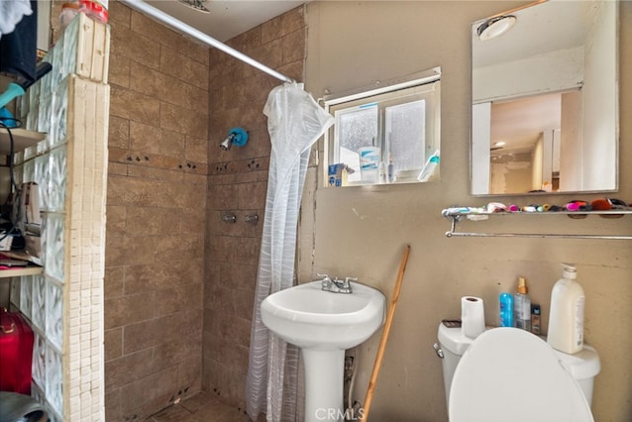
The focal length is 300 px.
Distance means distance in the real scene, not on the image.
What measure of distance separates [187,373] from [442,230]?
189 cm

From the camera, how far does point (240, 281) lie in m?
1.96

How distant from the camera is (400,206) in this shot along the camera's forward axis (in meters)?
1.45

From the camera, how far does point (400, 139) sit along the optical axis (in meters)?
1.56

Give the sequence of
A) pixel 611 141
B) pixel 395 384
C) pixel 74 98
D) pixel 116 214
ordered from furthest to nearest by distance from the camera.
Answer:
pixel 116 214
pixel 395 384
pixel 611 141
pixel 74 98

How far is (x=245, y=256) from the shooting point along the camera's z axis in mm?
1947

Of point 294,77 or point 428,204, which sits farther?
point 294,77

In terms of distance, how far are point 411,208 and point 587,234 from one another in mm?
627

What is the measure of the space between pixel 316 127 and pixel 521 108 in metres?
0.87

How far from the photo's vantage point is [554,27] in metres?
1.17

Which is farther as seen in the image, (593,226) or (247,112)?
(247,112)

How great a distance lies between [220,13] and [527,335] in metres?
2.21

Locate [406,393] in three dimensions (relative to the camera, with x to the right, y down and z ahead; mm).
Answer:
(414, 837, 1392)

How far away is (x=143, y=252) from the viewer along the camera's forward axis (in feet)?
6.05

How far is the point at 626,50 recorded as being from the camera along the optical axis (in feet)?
3.45

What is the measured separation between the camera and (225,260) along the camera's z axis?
2048mm

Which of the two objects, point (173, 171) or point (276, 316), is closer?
point (276, 316)

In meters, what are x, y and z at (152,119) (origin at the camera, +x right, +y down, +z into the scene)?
(-1.02, -0.57, 1.89)

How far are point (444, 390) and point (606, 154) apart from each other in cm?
110

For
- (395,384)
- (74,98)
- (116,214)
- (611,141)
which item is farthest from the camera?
(116,214)

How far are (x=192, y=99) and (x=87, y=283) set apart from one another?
1630 millimetres

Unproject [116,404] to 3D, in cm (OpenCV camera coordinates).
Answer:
(-112, 108, 170)

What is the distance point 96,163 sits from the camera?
0.84 metres
